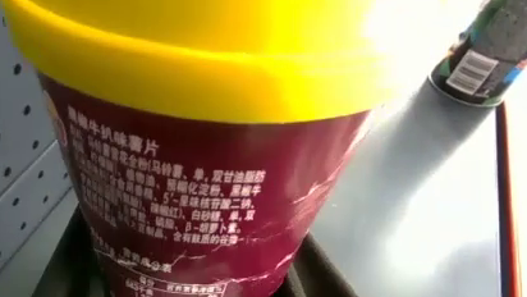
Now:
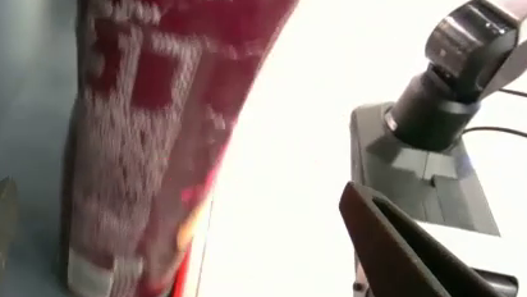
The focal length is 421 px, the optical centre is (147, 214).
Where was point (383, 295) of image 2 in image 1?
on the gripper
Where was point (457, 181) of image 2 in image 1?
out of view
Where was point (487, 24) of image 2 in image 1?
out of view
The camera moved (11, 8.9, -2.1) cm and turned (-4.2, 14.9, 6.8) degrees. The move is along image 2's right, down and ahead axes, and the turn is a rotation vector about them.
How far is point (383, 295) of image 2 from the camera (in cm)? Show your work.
Match in image 1: it moves with the camera, so can't triangulate
Estimated depth ≈ 10.4 cm
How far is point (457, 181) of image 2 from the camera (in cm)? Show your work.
Match in image 1: out of view, so can't triangulate
Estimated depth ≈ 48.0 cm
